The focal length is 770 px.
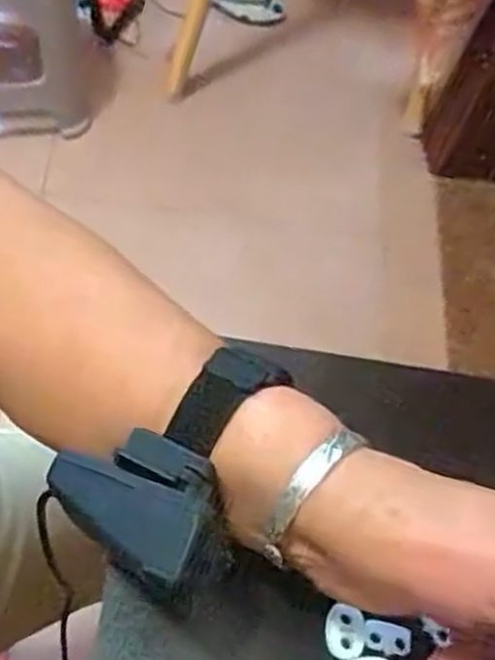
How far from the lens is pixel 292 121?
5.489 feet

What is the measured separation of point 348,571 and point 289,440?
48mm

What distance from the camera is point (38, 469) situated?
52.6cm

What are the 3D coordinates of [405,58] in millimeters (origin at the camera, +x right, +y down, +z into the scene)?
(303, -525, 1741)

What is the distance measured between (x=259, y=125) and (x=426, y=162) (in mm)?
334

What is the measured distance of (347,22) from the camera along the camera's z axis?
5.823ft

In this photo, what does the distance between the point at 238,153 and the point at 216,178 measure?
0.214 feet

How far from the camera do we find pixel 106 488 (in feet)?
0.852

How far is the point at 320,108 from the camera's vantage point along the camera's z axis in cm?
167.6

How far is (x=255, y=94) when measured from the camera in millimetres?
1689

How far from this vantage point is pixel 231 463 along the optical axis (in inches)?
10.27

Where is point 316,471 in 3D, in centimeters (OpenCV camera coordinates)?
(2.2, 4.8, 25.6)

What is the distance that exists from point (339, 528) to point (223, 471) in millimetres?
43

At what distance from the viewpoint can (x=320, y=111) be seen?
1677 mm

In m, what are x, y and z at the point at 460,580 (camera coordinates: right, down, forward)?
(0.062, 0.075, 0.229)

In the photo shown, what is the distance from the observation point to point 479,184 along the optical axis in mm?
1609
